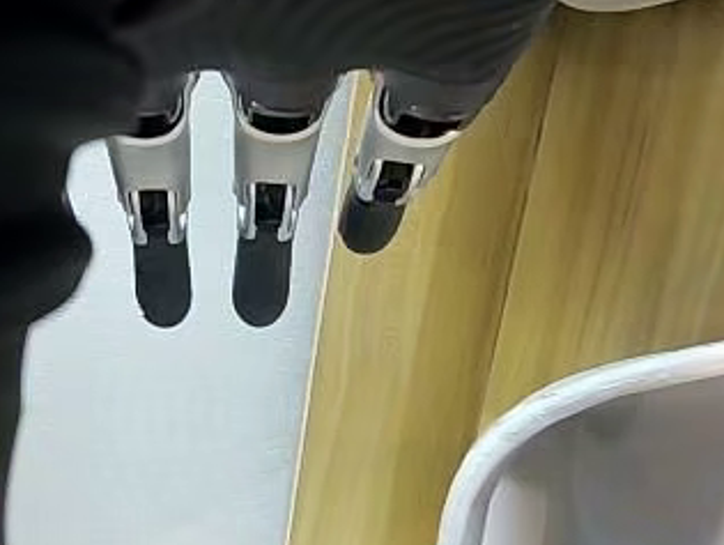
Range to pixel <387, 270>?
0.279 meters
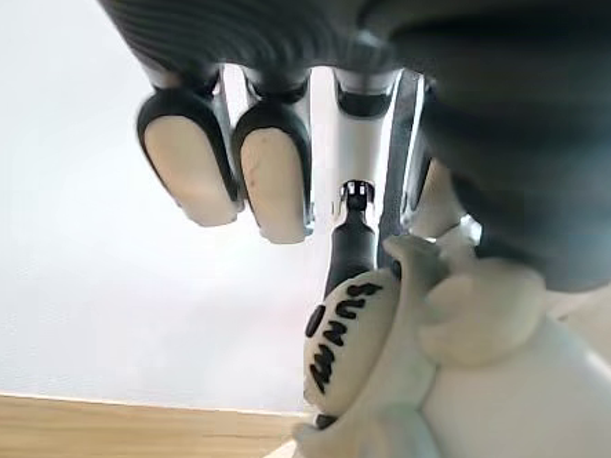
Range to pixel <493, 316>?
0.062 meters
